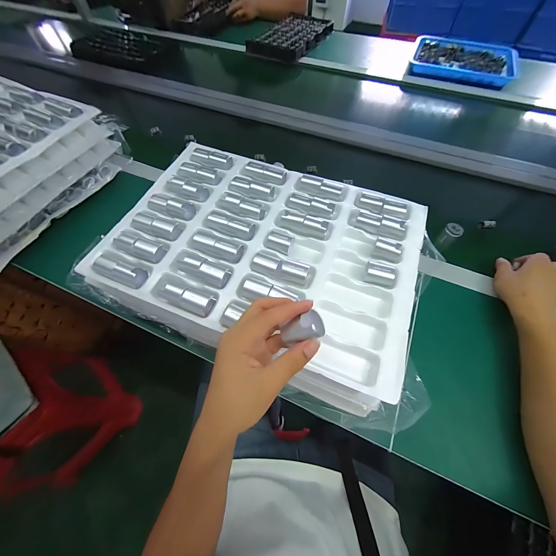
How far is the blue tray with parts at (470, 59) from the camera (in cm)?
84.5
